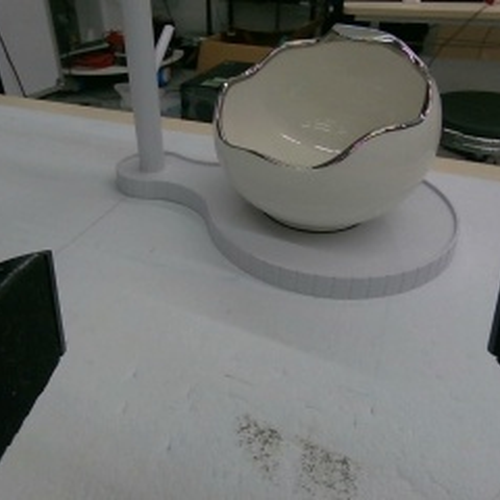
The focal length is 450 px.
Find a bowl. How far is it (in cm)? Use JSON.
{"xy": [330, 111], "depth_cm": 30.5}
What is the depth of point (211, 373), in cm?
21.2
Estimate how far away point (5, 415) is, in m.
0.070
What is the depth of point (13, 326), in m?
0.073
